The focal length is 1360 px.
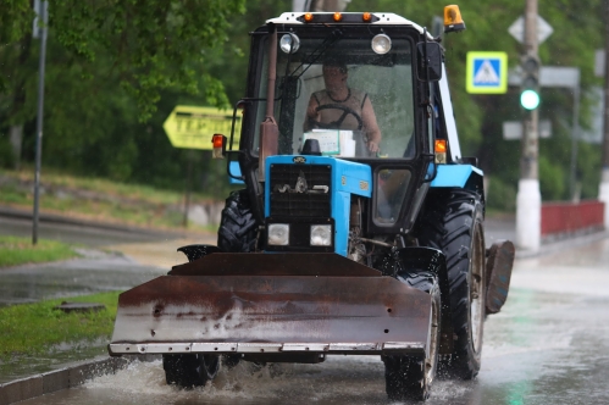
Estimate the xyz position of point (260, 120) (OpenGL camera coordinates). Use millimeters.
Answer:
(-340, 638, -10556)

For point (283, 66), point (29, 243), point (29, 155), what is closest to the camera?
point (283, 66)

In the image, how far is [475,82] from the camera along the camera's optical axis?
30204 mm

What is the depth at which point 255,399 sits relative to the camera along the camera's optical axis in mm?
9622

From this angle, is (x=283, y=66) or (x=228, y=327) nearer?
(x=228, y=327)

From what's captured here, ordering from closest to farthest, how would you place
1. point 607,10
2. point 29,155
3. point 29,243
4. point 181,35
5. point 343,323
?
point 343,323 → point 181,35 → point 29,243 → point 29,155 → point 607,10

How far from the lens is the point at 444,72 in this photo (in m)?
11.5

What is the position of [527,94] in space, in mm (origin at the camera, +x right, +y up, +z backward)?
(4636, 2242, -28221)

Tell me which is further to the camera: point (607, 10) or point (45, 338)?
point (607, 10)

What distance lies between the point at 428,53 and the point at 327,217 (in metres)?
1.52

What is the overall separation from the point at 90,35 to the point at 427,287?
6.40 metres

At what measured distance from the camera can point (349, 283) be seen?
8900 mm

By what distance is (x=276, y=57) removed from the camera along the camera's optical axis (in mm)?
10370

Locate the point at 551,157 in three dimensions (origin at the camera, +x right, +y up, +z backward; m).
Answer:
(11.27, 2.04, -62.15)

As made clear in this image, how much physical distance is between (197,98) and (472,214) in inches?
983

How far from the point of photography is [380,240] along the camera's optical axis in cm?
1023

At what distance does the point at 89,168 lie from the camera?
3727cm

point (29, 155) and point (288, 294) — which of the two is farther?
point (29, 155)

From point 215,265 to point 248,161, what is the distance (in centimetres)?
157

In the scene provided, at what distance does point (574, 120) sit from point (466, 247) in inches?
1766

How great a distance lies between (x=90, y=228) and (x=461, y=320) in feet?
60.8

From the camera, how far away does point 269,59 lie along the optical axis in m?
10.2

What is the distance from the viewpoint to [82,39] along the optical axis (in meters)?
14.4
